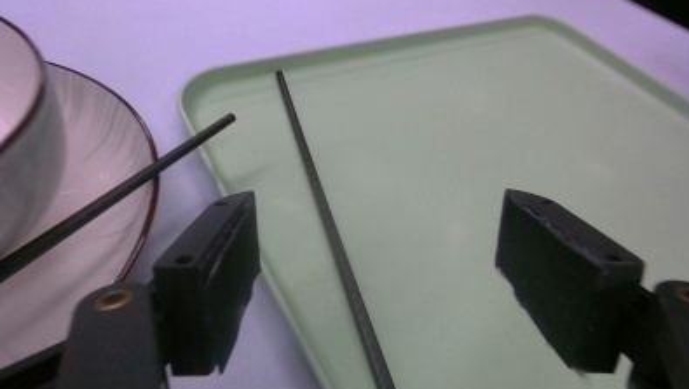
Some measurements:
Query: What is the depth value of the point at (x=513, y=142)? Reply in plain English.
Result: Looks like 0.252 m.
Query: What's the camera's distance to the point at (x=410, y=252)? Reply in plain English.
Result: Close to 0.183 m.
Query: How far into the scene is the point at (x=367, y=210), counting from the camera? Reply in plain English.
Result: 0.194 m or so.
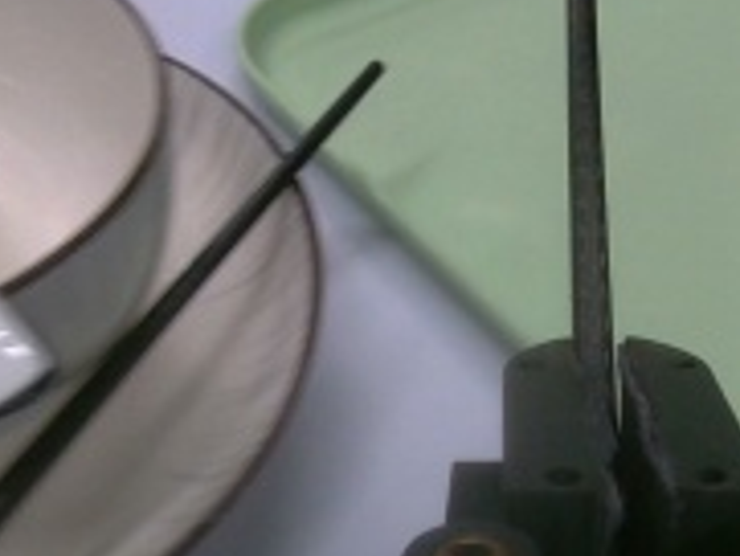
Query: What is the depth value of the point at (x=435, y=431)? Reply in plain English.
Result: Looks like 0.208 m.
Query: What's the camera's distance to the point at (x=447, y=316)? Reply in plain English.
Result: Close to 0.230 m.
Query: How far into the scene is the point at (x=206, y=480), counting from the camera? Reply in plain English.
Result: 0.178 m or so.
